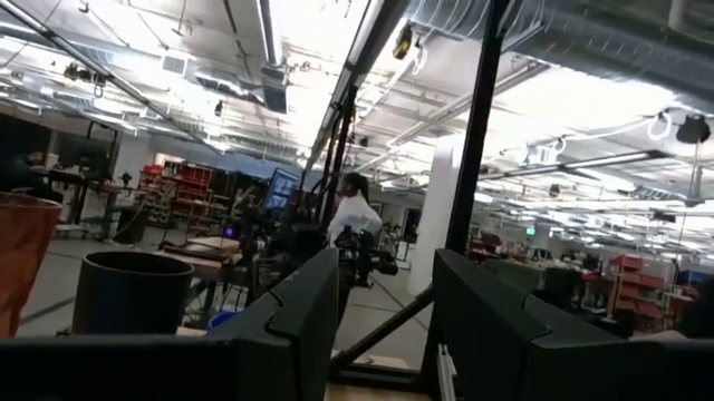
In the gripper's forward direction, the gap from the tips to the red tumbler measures 15 centimeters.
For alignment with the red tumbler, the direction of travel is left.
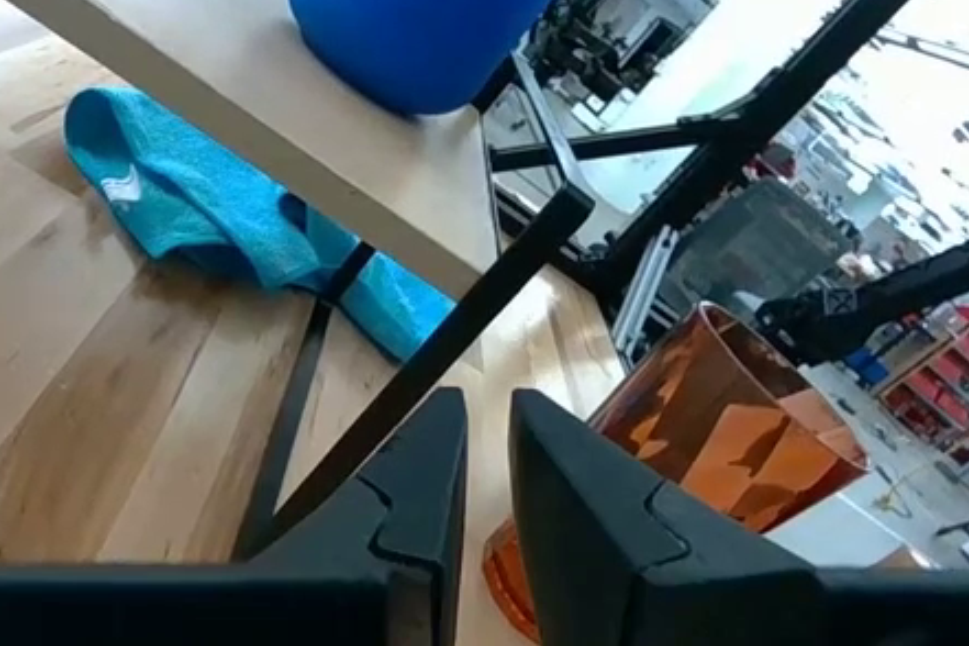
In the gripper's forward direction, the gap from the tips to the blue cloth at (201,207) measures 26 centimeters.
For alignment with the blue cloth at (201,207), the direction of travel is left.
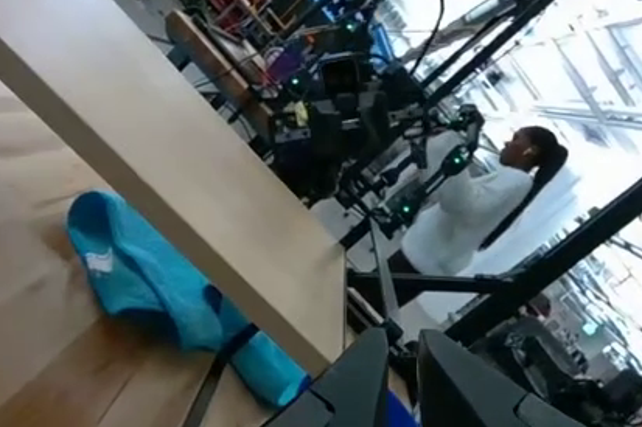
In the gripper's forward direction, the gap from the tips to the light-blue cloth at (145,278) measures 25 centimeters.
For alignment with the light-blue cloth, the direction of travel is left.
